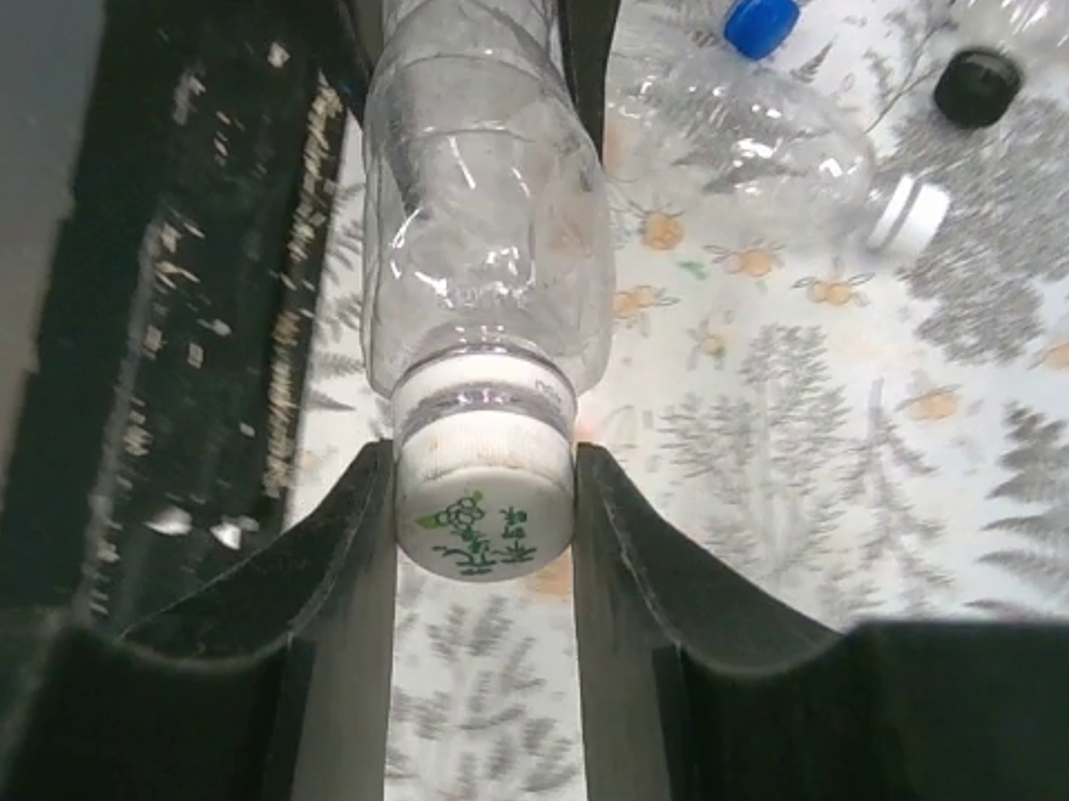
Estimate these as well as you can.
From the camera's view, which way should the blue cap seen at (764, 14) not be slid if it is meant to get closer to the dark cap seen at (978, 85) sideways: right or left? left
If the image were rotated a full 360 degrees, which side would the blue cap seen at (764, 14) be on, left or right? right
Pushing it away from the image centre, which direction does the dark cap seen at (978, 85) go: right or left? right
